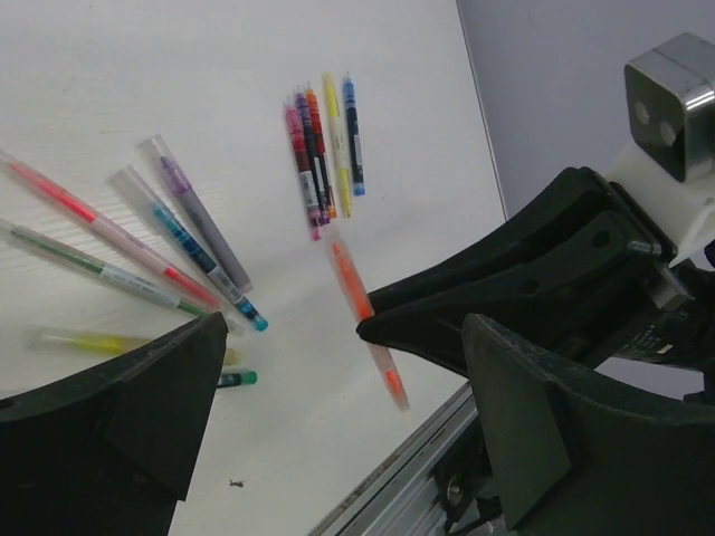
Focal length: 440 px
Roughly how far is pixel <444, 283> from pixel <34, 355> in the actual scene, in millimetres?
210 mm
What is the depth value of pixel <444, 283>, in millimetres?
206 mm
what's the real distance pixel <352, 398> to pixel <673, 97>
Report lengths in millimetres.
315 mm
How far is pixel <292, 292> located from pixel <250, 252>, in millimetres?
48 mm
If I'm looking through this camera, how far away is pixel <352, 398>, in millimetres?
388 mm
Report the depth value at pixel <250, 252>. Report lengths in millimetres.
326 mm
